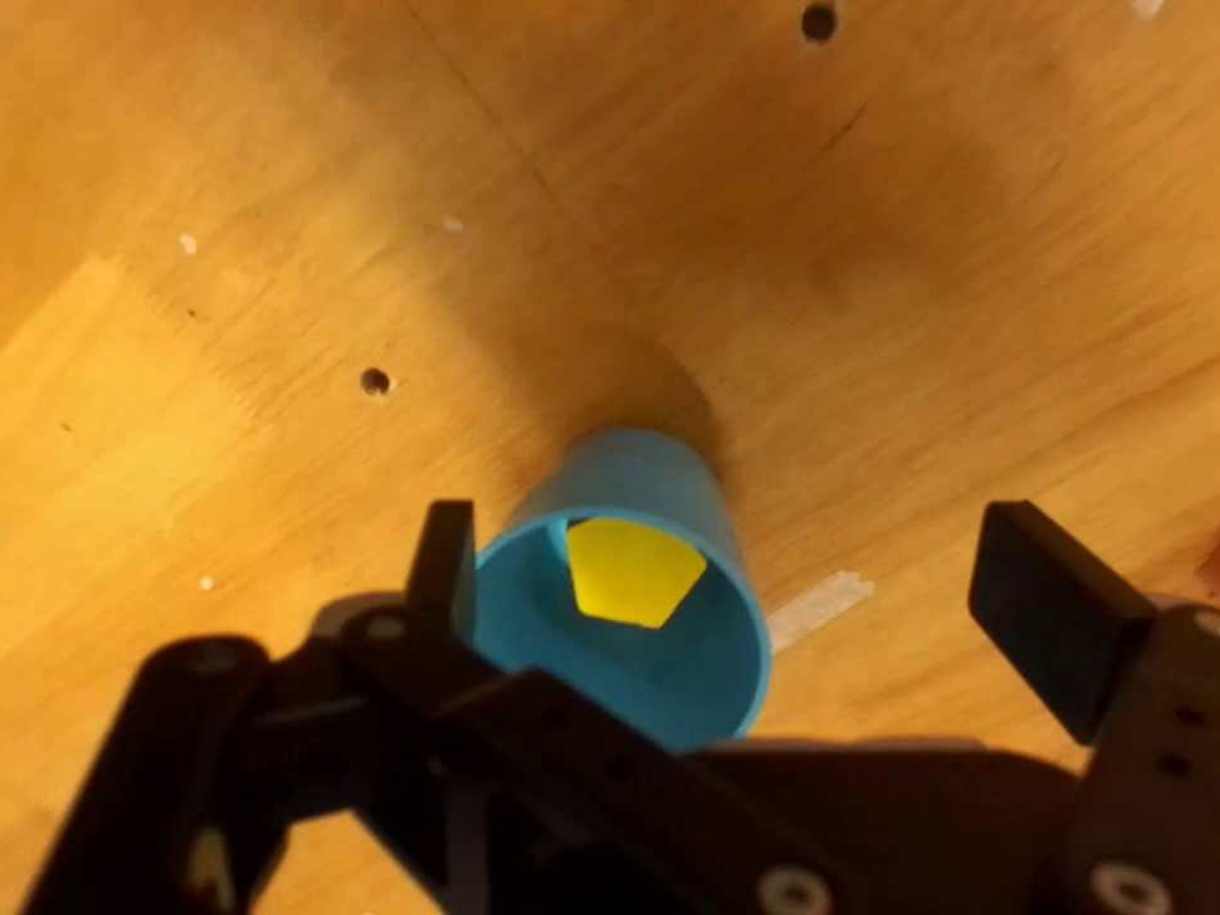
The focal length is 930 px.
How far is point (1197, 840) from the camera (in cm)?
7.3
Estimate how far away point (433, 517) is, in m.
0.146
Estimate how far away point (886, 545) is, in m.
0.279
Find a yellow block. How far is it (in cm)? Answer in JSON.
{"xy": [634, 573], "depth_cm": 26.8}
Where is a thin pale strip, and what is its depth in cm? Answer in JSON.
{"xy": [821, 606], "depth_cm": 29.0}
